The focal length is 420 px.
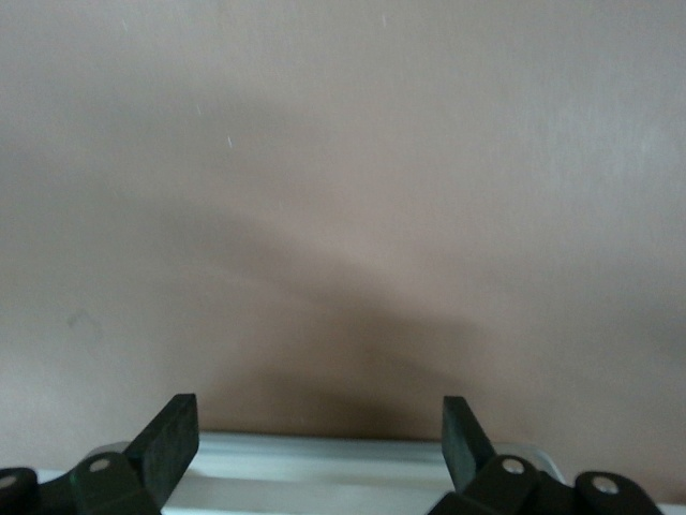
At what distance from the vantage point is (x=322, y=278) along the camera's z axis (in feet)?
0.881

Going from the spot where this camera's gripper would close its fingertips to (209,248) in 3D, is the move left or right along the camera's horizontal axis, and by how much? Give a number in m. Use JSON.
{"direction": "left", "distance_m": 0.078}

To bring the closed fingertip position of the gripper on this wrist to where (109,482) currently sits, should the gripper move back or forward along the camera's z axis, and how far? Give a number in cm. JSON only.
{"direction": "back", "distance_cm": 6.6}

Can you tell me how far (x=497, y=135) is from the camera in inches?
9.12

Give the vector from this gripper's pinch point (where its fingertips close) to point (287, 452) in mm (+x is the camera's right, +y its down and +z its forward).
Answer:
(-31, 73, 131)

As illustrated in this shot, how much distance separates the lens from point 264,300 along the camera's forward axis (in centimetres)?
27.7

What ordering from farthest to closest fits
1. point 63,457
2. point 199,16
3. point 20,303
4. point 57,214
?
1. point 63,457
2. point 20,303
3. point 57,214
4. point 199,16

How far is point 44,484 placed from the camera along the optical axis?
106 millimetres

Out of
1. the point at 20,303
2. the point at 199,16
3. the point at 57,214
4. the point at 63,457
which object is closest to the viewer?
the point at 199,16

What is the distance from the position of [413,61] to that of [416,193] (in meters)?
0.072

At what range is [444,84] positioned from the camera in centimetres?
22.6

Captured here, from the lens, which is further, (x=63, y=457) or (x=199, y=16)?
(x=63, y=457)

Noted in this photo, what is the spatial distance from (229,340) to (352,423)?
0.350 feet

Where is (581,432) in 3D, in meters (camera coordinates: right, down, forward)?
(0.165, 0.120, 0.288)

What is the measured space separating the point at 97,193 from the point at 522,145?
0.858 feet

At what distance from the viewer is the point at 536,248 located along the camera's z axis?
9.83 inches

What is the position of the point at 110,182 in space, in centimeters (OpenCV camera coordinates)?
(-14.9, -5.0, 26.1)

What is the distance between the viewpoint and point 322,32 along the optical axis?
22.3 cm

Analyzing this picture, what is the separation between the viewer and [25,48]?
240 millimetres

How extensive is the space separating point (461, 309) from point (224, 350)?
16.5 centimetres

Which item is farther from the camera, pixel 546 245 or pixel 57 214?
pixel 57 214

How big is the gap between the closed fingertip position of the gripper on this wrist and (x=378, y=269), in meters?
0.118

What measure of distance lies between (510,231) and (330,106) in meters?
0.128

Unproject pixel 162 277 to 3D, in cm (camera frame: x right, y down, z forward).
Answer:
(-12.4, 1.0, 27.9)

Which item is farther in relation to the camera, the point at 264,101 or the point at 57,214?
the point at 57,214

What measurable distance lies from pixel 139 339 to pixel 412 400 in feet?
0.652

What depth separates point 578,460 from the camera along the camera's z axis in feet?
0.970
